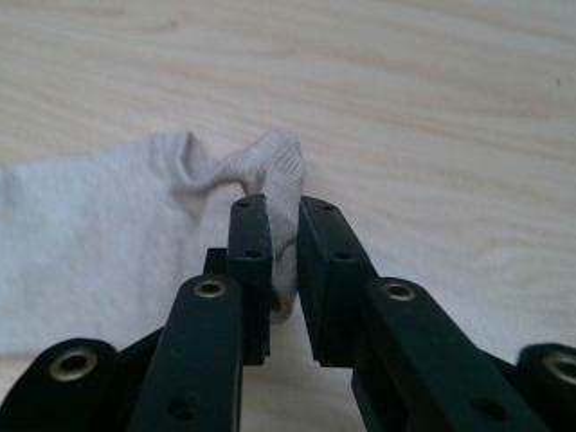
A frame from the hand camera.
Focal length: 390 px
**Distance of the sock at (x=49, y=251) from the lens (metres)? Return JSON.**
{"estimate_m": 0.12}

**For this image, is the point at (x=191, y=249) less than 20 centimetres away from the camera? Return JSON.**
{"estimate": true}

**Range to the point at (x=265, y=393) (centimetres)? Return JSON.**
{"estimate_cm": 12}

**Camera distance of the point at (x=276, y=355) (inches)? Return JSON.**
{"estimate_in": 5}

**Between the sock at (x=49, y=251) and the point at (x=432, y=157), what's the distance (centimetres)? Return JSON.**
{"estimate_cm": 15}

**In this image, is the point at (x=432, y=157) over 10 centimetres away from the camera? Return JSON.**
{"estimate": true}

